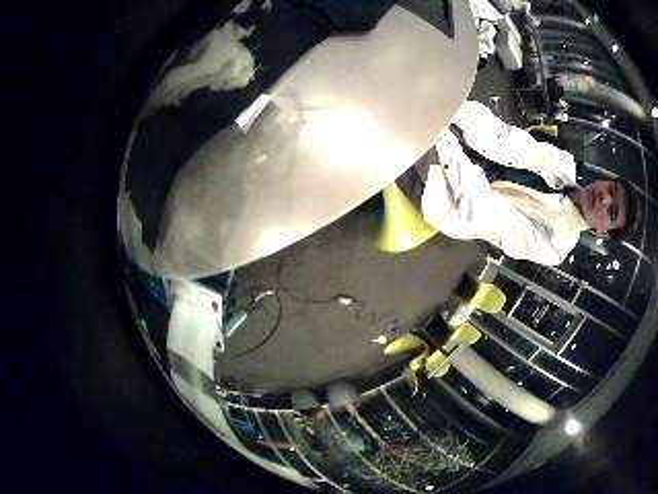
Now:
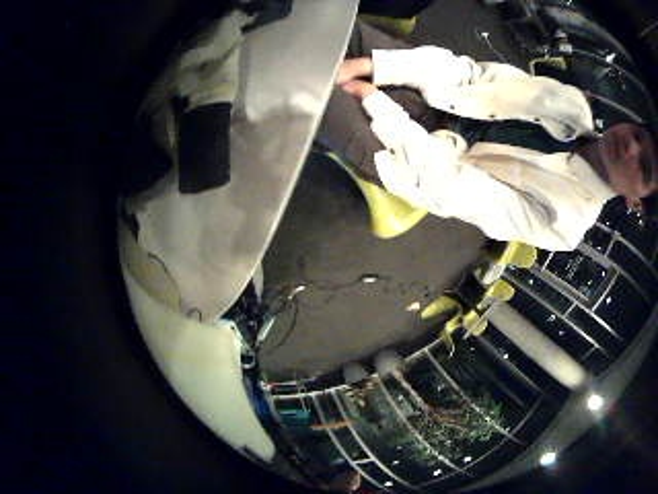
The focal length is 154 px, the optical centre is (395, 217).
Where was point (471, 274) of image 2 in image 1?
[439, 315]
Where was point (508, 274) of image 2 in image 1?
[474, 319]
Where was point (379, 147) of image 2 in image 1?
[436, 161]
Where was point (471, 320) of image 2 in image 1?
[435, 361]
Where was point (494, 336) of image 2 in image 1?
[455, 380]
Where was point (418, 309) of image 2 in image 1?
[383, 343]
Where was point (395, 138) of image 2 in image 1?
[452, 158]
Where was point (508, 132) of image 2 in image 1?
[520, 176]
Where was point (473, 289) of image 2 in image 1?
[440, 330]
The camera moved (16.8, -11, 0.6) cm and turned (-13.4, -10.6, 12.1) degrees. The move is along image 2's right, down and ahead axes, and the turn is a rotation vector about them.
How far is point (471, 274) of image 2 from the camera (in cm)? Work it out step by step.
Same point in image 1: (439, 315)
Lens distortion: too large to triangulate
Estimated depth ≈ 255.7 cm
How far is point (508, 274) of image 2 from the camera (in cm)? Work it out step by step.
Same point in image 1: (474, 319)
Lens distortion: too large to triangulate
Estimated depth ≈ 276.5 cm
